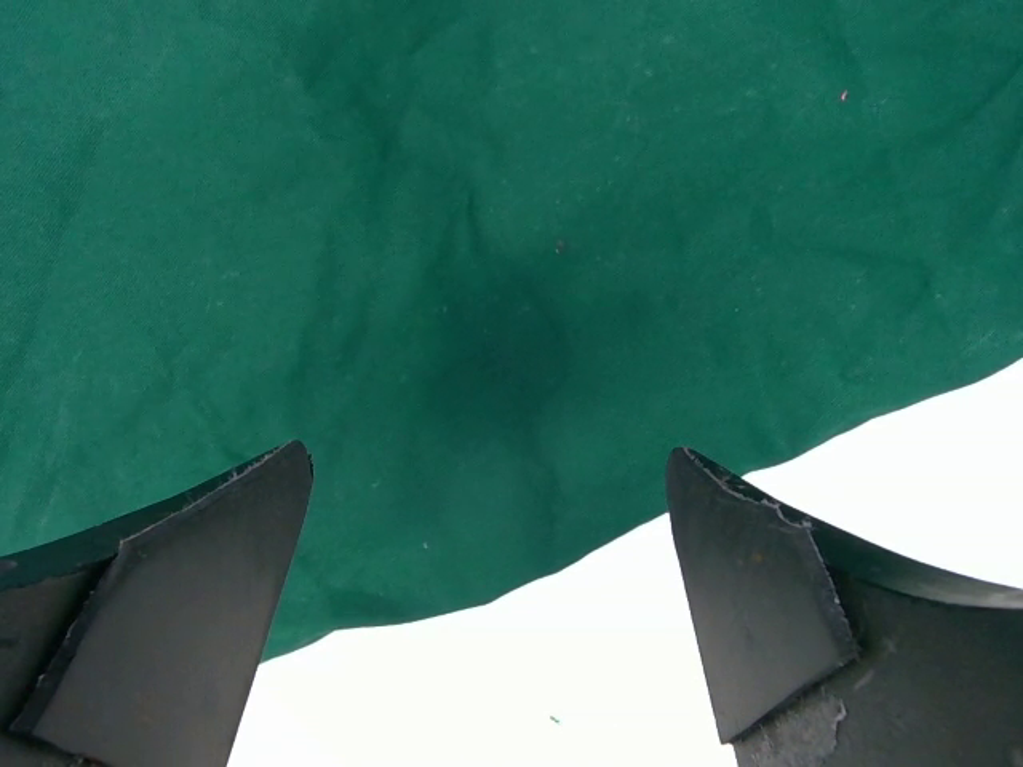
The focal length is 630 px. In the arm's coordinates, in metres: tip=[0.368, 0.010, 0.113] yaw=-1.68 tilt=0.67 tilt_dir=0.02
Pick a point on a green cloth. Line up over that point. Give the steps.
Green cloth: pixel (499, 251)
Where the gripper would land: (519, 389)
Error right in the image ≈ -0.007 m
Error up in the image ≈ 0.049 m
Image right, in the arm's axes = (cos(yaw), sin(yaw)) = (cos(-1.68), sin(-1.68)) = (-0.109, -0.994)
Image up, in the arm's axes = (-sin(yaw), cos(yaw)) = (0.994, -0.109)
Move = error right · image right + error up · image up = -0.007 · (-0.109, -0.994) + 0.049 · (0.994, -0.109) = (0.049, 0.002) m
New position = tip + move = (0.368, 0.010) + (0.049, 0.002) = (0.417, 0.012) m
Distance to move = √(0.049² + 0.002²) = 0.049 m
Lined up to begin with (within 0.02 m)? 0.049 ≥ 0.02, so no
